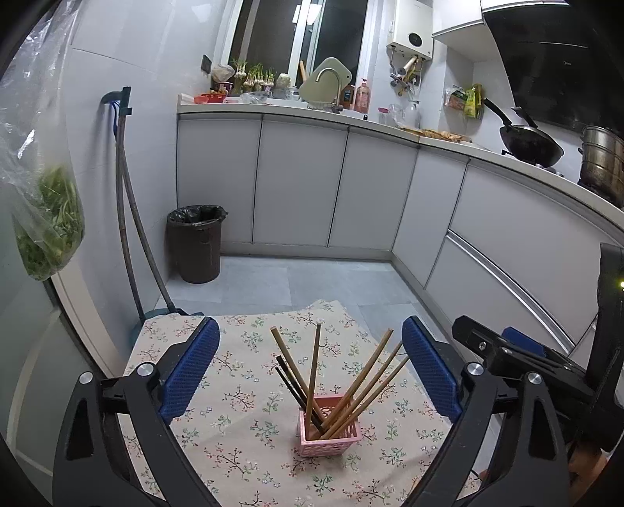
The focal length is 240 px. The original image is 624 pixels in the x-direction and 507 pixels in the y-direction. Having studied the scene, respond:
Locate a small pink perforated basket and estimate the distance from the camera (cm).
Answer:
(328,433), 25.0 cm

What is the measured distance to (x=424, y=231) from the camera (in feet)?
3.553

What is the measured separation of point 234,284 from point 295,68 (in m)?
1.491

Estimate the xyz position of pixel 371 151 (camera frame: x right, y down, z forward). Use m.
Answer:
(0.293, -0.505, 1.083)

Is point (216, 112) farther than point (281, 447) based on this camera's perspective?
Yes

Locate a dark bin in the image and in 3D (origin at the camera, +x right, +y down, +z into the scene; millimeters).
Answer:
(194,243), at (-481, -45, 903)

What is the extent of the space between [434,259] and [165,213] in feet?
4.023

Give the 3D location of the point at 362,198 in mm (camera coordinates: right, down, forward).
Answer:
(257, -288, 1201)

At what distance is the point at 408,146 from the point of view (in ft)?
3.574

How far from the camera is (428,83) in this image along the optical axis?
4.130 ft

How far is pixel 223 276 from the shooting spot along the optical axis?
1.090 meters

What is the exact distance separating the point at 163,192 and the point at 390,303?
3.754ft

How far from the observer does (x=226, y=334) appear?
0.461 metres

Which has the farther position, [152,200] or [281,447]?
[152,200]

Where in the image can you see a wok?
(530,146)

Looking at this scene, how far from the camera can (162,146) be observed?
0.760 m

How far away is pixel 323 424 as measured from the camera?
0.279 metres

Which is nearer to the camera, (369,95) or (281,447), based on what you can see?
(281,447)

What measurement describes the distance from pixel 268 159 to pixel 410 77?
130.2 cm

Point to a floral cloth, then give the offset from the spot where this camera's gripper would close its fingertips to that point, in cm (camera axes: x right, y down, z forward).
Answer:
(242, 440), offset (-10.9, 25.8, 15.1)

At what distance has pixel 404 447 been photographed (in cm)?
28.9
